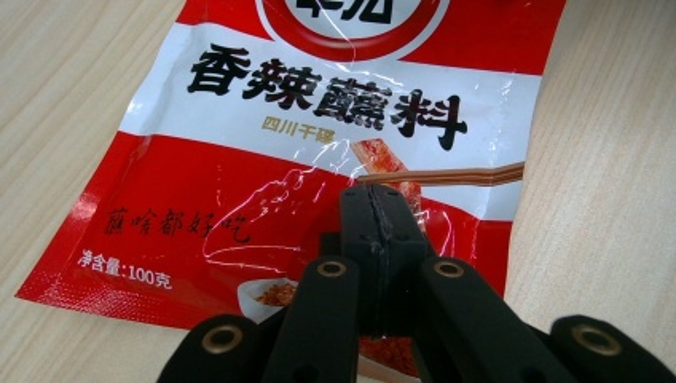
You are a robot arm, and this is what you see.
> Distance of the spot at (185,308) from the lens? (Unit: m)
0.116 meters
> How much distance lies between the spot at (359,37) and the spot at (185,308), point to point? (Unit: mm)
122 millimeters
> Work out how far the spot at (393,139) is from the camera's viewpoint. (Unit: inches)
4.8 inches
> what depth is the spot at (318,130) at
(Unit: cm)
12.5 centimeters
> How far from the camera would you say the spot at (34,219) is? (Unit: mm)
144 millimeters
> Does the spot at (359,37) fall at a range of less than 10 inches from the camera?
Yes
